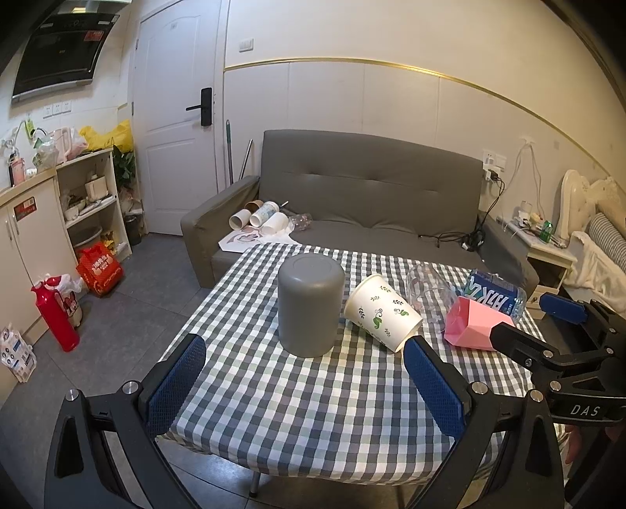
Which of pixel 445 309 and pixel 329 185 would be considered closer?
pixel 445 309

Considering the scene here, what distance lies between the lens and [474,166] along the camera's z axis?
916 millimetres

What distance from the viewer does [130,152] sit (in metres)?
1.318

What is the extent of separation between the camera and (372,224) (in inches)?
45.33

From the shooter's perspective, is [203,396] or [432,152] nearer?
[203,396]

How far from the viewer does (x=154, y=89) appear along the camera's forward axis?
112.2 cm

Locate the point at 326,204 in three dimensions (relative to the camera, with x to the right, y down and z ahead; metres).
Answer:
(0.110, -0.318, 1.168)

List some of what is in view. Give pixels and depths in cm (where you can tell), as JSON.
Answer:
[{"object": "grey sofa", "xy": [372, 196], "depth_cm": 110.7}, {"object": "checked table", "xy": [297, 411], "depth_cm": 20.5}, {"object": "grey cup", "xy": [311, 304], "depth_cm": 22.5}, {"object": "red flask", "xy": [55, 313]}]

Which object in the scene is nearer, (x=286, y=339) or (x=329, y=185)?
(x=286, y=339)

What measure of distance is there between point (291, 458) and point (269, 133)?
4.271 ft

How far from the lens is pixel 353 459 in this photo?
160 millimetres

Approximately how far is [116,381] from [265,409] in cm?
89.3

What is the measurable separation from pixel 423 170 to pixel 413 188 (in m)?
0.109

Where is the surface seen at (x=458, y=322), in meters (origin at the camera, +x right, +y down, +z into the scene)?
(0.200, 0.070, 0.261)

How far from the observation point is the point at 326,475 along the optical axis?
0.494 feet

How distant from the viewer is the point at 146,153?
140.2 cm

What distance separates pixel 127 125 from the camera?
1.166m

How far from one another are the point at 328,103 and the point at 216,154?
74.3 cm
